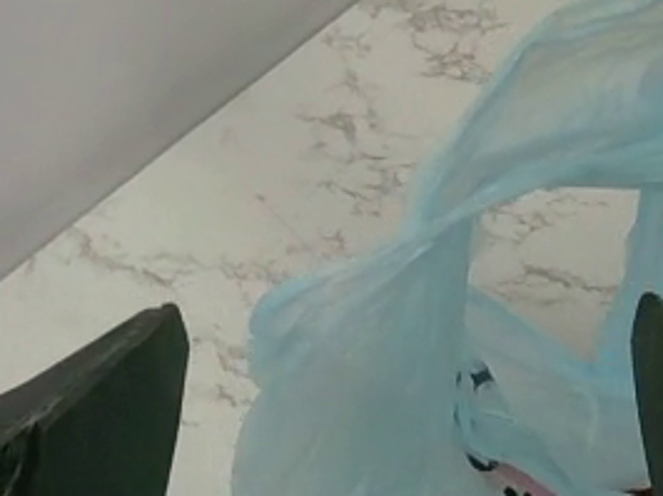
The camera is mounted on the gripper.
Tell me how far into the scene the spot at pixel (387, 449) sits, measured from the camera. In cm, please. 22.0 cm.
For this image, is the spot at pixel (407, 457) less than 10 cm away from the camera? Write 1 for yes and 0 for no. 0
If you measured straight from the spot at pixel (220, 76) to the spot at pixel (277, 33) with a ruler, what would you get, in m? 0.050 m.
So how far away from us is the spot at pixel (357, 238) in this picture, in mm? 566 mm.
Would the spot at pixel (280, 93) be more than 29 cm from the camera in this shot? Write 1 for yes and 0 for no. 1
